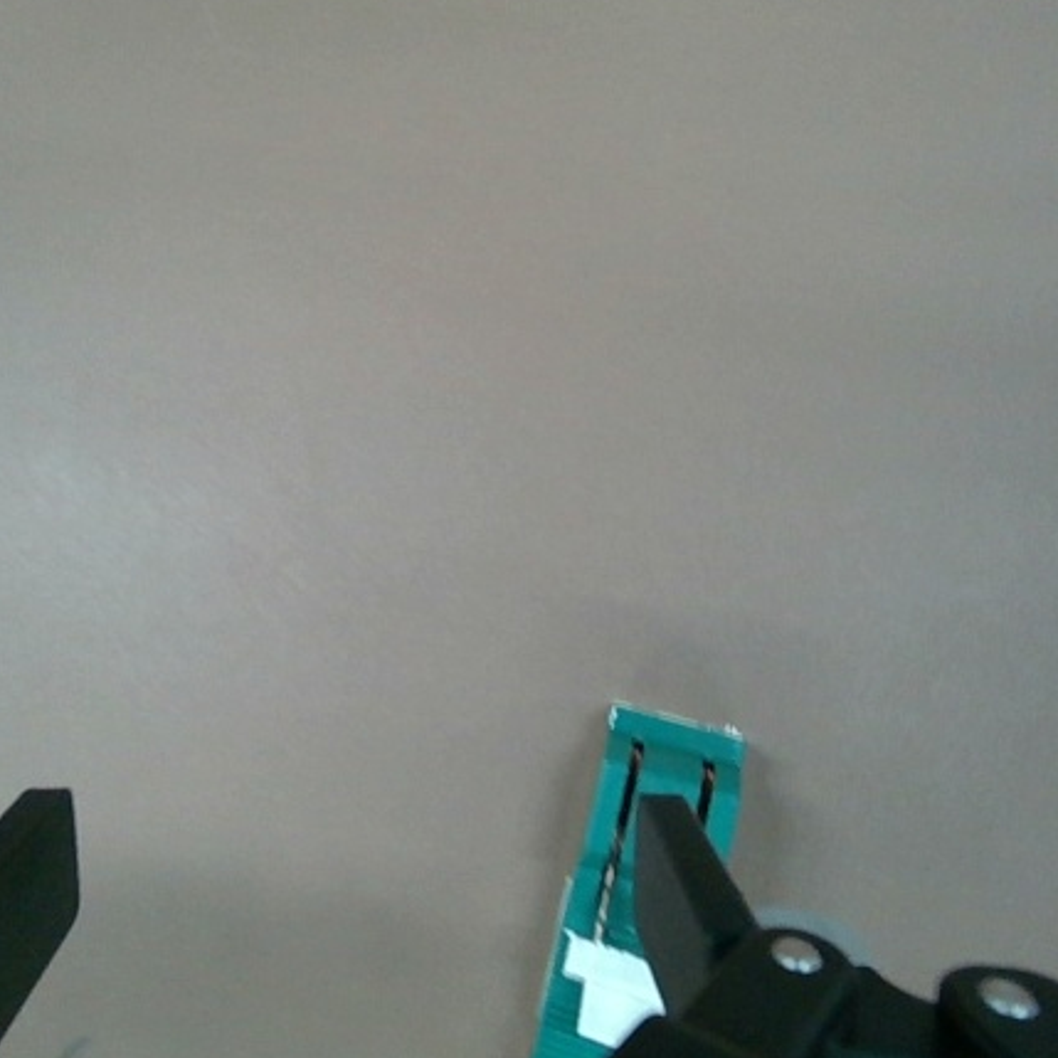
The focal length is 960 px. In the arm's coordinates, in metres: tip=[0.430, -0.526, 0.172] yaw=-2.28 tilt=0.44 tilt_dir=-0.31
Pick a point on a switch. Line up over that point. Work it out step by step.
Switch: pixel (598, 884)
Going straight down, the gripper lands at: (483, 820)
Offset right in the image ≈ 0.039 m
Offset up in the image ≈ -0.018 m
Image right, in the arm's axes = (cos(yaw), sin(yaw)) = (cos(-2.28), sin(-2.28)) = (-0.651, -0.759)
Image up, in the arm's axes = (-sin(yaw), cos(yaw)) = (0.759, -0.651)
Move = offset right · image right + offset up · image up = 0.039 · (-0.651, -0.759) + (-0.018) · (0.759, -0.651) = (-0.039, -0.018) m
Target = tip + move = (0.430, -0.526) + (-0.039, -0.018) = (0.391, -0.544) m
Length of the move = √((-0.039)² + (-0.018)²) = 0.043 m
Lined up before the move (within 0.02 m)? 0.043 ≥ 0.02, so no
